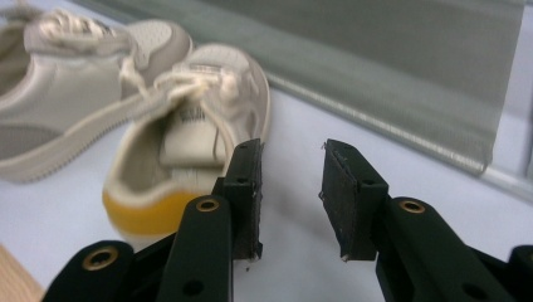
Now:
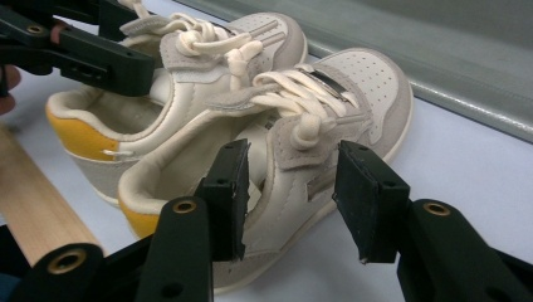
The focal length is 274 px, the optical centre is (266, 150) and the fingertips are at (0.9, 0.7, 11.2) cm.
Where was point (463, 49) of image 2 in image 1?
[325, 58]
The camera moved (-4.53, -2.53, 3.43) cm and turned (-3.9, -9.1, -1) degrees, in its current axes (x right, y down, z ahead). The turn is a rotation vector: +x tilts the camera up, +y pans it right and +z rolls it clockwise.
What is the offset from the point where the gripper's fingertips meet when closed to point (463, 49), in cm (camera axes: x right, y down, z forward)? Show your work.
Same point in image 1: (325, 58)
Lens distortion: small
Corrected for the turn = (325, 58) rotated by (3.9, 9.1, 1) degrees = (377, 33)
Disparity in x = 377 - 463 = -86 px
Pixels from centre = 377 - 266 = 111 px
Depth = (focal length * move right - pixels from centre * move ahead) / disparity = (274 * (-4.53) - 111 * 3.43) / (-86) = (-1241.22 - 380.73) / (-86) = -1621.95 / (-86) = 18.9 cm
Right of the camera ~ 13.8 cm
Down from the camera ~ -7.0 cm
From the fingertips = (right, down, depth) - fingertips = (13.8, -7.0, 18.9) - (0.9, 0.7, 11.2) = (12.9, -7.7, 7.7) cm
If I closed now, would that point be between the fingertips? no
